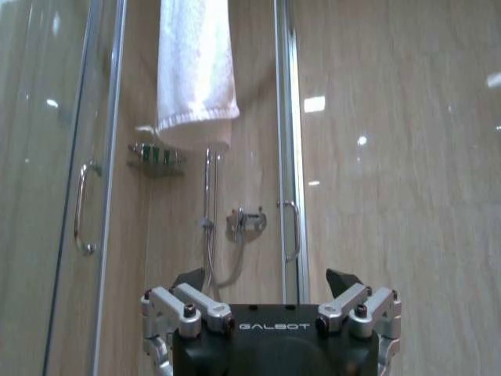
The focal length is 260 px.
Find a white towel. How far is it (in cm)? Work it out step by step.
Position in the image: (196, 89)
Edges: (158, 74), (232, 74)
Span in pixels = 232 − 158 = 74 px
Real span ≈ 15.4 cm
Depth = focal length × real span ÷ span in pixels = 260 × 15.4 ÷ 74 = 54.1 cm
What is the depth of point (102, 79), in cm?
61.6
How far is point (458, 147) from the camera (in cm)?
113.1
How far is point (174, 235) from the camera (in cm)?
141.2
